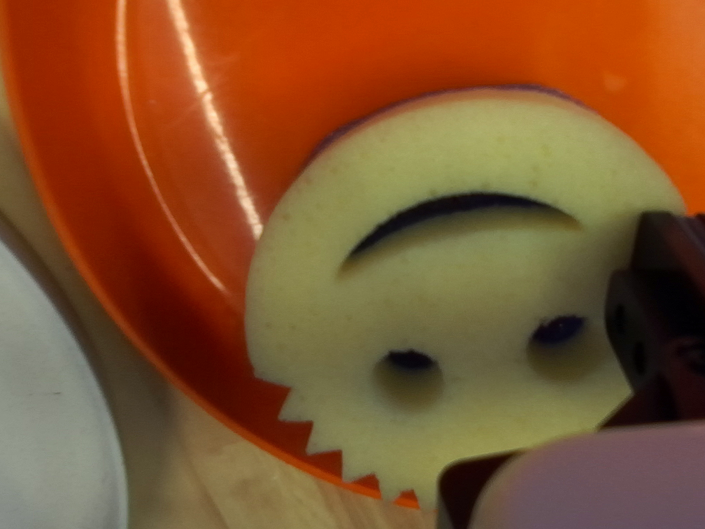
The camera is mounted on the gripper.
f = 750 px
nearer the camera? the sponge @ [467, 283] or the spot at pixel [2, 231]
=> sponge @ [467, 283]
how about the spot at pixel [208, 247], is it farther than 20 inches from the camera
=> no
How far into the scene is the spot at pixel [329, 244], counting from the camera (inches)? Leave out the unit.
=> 6.2
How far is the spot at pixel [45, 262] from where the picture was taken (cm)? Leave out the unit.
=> 21.0
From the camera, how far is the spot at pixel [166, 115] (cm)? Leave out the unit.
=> 19.0
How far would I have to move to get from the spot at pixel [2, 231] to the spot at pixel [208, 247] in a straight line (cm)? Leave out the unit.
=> 5.1
